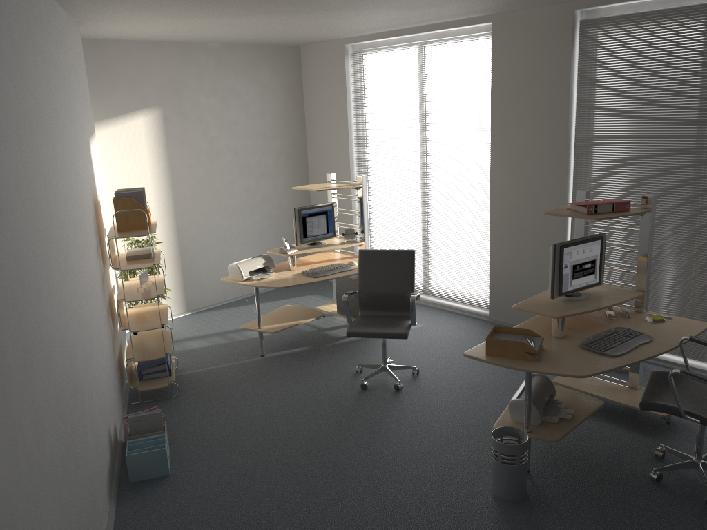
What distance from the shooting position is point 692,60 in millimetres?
4595

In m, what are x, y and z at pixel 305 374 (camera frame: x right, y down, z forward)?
(-0.42, 0.95, 5.34)

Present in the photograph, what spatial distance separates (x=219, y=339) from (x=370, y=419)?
230 cm

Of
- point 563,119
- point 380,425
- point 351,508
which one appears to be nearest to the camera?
point 351,508

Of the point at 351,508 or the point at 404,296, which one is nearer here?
the point at 351,508

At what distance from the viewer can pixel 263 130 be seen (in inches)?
293

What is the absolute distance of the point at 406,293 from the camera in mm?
5139

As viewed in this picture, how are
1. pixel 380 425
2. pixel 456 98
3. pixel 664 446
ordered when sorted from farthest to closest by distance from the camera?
1. pixel 456 98
2. pixel 380 425
3. pixel 664 446

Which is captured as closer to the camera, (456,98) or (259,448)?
(259,448)

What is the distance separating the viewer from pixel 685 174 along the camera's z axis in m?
4.80

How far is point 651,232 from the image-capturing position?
4.20 m

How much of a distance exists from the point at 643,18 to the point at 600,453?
332 cm

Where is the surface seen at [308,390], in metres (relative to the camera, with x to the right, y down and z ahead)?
(-0.37, 1.03, 5.03)

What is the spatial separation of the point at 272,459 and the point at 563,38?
413 centimetres

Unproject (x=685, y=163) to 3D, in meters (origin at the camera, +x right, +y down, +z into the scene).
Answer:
(2.60, -0.80, 4.78)

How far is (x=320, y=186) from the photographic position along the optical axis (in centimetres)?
613

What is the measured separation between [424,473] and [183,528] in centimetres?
146

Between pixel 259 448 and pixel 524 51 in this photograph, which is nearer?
pixel 259 448

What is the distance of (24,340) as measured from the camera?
2.21m

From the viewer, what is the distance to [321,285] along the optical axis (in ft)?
26.1

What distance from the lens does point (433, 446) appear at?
4133 mm

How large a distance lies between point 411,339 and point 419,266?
50.3 inches

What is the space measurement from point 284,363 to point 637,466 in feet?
9.89
